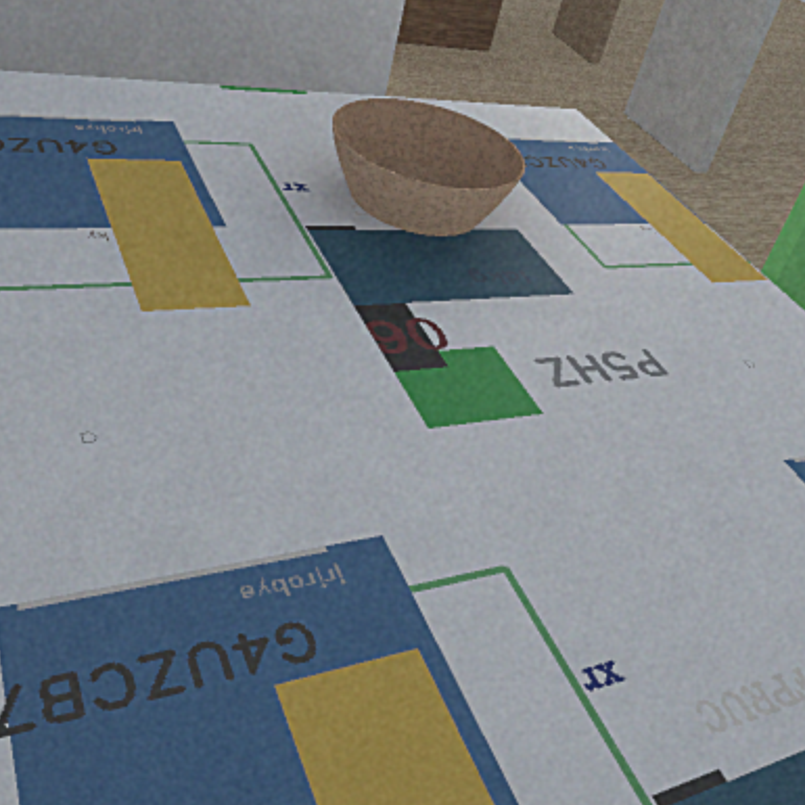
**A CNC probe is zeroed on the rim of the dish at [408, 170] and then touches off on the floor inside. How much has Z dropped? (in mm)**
32 mm

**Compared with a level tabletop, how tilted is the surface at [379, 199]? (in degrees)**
64°

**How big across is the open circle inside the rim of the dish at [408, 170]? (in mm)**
109 mm

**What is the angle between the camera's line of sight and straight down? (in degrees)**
52°

